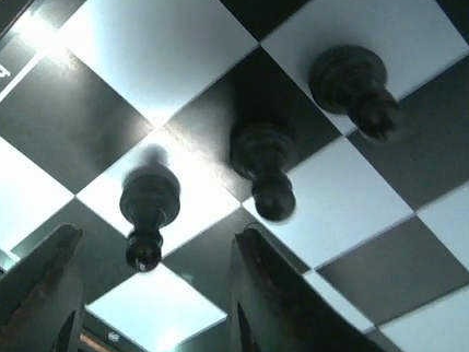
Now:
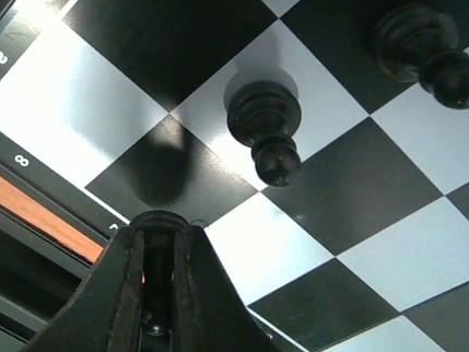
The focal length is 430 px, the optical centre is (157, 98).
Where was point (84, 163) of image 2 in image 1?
[8, 232]
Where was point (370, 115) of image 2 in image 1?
[241, 205]
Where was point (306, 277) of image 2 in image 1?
[206, 333]
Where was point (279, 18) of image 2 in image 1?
[157, 128]
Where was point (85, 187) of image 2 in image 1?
[11, 251]
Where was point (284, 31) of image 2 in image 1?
[164, 137]
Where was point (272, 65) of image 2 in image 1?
[156, 163]
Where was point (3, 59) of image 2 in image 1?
out of view
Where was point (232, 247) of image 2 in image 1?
[139, 306]
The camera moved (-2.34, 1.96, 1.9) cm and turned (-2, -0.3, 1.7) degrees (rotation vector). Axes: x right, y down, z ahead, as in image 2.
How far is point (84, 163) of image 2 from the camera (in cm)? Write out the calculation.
Same point in image 1: (8, 232)
Lens distortion: small
With the camera's turn undone = (8, 232) rotated by (2, 0.3, -1.7) degrees = (16, 220)
Parallax in x = 16 - 84 = -68 px
Pixels from centre = 16 - 157 = -141 px
Depth = (focal length × move right - pixels from centre × move ahead) / parallax = (430 × (-2.34) - (-141) × 1.9) / (-68) = (-1006.2 - (-267.9)) / (-68) = -738.3 / (-68) = 10.9 cm
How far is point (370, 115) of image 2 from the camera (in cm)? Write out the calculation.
Same point in image 1: (241, 205)
Lens distortion: small
With the camera's turn undone = (241, 205) rotated by (2, 0.3, -1.7) degrees = (246, 187)
Parallax in x = 246 - 370 = -124 px
Pixels from centre = 246 - 157 = 89 px
Depth = (focal length × move right - pixels from centre × move ahead) / parallax = (430 × (-2.34) - 89 × 1.9) / (-124) = (-1006.2 - 169.1) / (-124) = -1175.3 / (-124) = 9.5 cm
